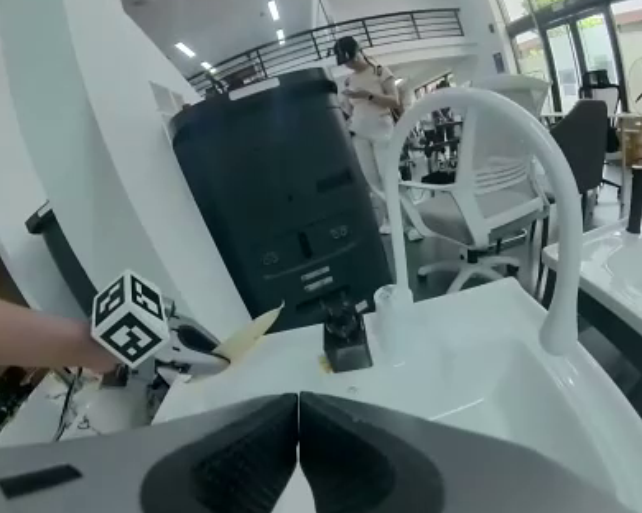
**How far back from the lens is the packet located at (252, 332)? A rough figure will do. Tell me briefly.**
Looks like 34cm.

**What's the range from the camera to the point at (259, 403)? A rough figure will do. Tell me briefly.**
Estimated at 9cm.

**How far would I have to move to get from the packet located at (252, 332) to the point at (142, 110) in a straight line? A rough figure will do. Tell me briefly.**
Roughly 54cm.

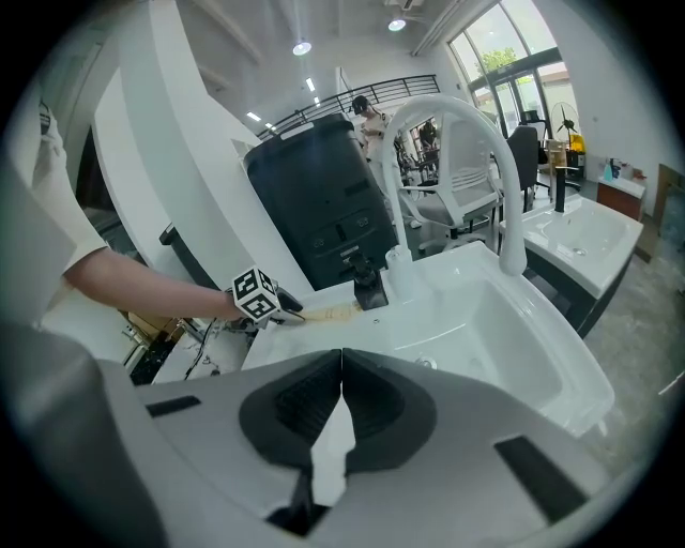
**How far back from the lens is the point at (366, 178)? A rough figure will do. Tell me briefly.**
Looks like 67cm.

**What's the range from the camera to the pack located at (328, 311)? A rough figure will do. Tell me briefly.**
Estimated at 43cm.

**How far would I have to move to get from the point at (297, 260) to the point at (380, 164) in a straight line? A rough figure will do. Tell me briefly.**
Roughly 149cm.

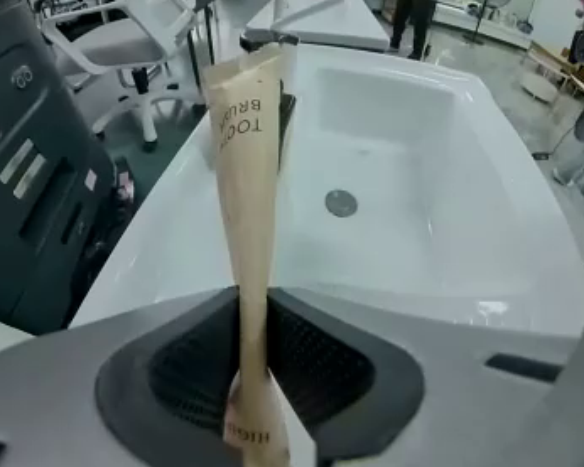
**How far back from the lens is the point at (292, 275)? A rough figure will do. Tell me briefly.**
Looks like 39cm.

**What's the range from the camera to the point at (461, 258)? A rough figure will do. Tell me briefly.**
Estimated at 36cm.

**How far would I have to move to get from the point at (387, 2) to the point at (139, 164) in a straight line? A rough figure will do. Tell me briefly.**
Roughly 526cm.

